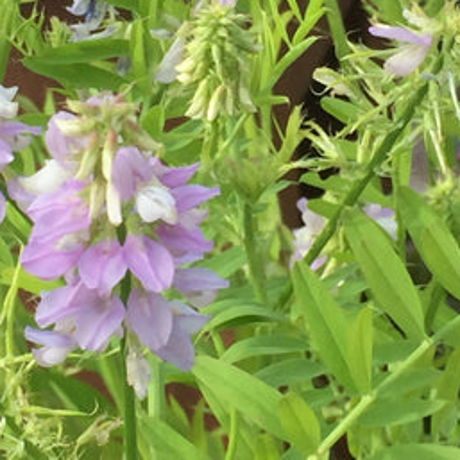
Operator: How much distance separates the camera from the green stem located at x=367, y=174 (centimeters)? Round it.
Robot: The depth is 45 cm.
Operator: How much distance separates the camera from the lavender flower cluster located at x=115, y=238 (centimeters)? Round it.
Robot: The depth is 38 cm.
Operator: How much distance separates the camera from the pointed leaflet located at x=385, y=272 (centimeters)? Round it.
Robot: The depth is 45 cm.
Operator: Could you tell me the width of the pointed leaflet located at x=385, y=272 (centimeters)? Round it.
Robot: Probably around 1 cm.
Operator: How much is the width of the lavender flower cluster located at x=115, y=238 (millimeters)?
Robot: Around 38 mm across.
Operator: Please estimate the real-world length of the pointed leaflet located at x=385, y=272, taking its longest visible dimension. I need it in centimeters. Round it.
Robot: It comes to about 4 cm.
